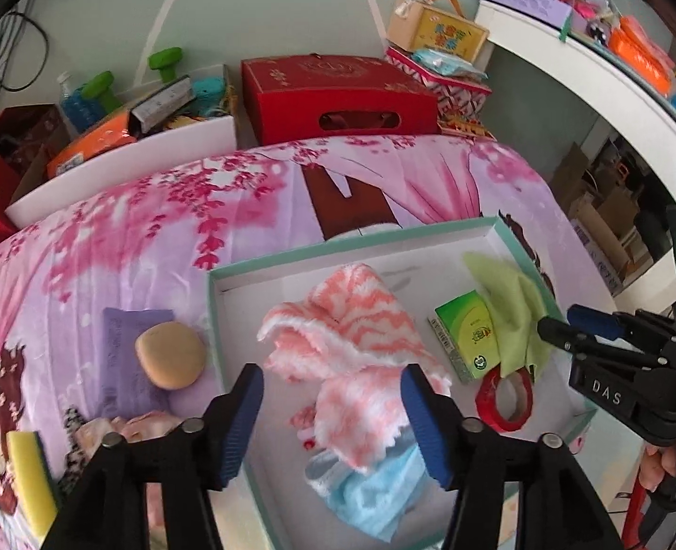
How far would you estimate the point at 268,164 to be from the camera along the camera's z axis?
1.038 feet

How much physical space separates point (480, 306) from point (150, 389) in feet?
0.843

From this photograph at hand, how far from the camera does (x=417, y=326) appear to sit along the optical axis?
0.741 ft

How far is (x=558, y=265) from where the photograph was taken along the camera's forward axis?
29.0 centimetres

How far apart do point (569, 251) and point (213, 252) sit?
444 mm

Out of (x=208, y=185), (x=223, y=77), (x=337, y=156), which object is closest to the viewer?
(x=208, y=185)

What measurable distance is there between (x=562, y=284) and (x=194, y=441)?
1.242 ft

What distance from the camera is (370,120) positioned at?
43.8 centimetres

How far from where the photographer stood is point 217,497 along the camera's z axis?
0.138m

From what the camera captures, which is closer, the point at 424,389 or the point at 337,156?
the point at 424,389

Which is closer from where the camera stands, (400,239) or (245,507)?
(245,507)

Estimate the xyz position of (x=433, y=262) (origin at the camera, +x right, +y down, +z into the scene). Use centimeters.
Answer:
(9.0, -1.3, 26.3)

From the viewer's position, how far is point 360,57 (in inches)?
21.03

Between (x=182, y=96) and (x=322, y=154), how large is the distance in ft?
0.878

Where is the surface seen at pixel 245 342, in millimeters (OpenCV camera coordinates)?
(-68, 49, 201)

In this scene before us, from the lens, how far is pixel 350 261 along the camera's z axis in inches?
9.80

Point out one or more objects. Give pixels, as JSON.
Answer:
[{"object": "pink zigzag towel", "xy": [350, 335]}]

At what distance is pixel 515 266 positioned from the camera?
0.871 ft
